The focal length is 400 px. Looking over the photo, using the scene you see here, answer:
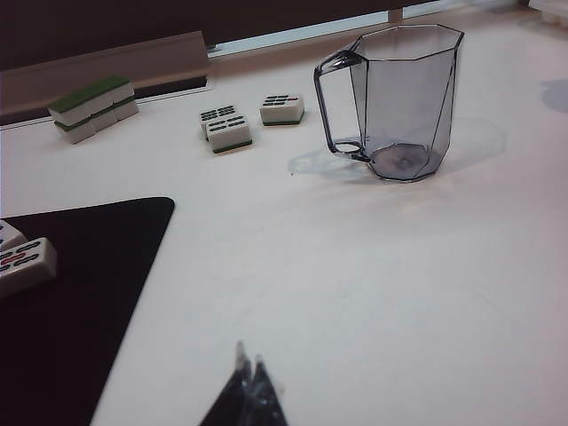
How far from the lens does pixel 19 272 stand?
0.288m

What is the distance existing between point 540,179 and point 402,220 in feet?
0.371

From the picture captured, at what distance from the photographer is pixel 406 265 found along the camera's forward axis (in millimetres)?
265

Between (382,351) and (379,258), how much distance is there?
0.070 m

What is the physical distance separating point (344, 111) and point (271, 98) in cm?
8.5

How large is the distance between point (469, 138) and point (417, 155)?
0.086 m

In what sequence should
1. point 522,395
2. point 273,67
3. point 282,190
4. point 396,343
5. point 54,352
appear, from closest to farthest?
point 522,395
point 396,343
point 54,352
point 282,190
point 273,67

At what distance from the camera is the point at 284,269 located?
11.02 inches

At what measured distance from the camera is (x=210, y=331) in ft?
0.817

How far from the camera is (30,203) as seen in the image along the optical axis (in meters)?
0.410

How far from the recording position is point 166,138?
18.90 inches

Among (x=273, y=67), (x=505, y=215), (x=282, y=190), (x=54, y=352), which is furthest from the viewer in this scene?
(x=273, y=67)

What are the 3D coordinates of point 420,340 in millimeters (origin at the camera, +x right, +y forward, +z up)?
(72, 222, -71)

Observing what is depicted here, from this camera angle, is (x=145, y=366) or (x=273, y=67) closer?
(x=145, y=366)

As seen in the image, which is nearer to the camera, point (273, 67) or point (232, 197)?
point (232, 197)

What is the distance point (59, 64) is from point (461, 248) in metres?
0.675

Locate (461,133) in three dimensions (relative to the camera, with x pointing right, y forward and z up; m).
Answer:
(0.162, 0.381, 0.073)

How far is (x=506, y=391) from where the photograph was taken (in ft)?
0.636

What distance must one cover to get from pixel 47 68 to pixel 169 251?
20.73 inches

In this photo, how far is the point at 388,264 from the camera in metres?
0.268

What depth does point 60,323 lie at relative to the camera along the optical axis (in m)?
0.271

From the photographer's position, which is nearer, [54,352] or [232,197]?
[54,352]

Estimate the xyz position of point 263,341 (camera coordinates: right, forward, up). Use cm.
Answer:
(-1.5, 23.8, -7.6)
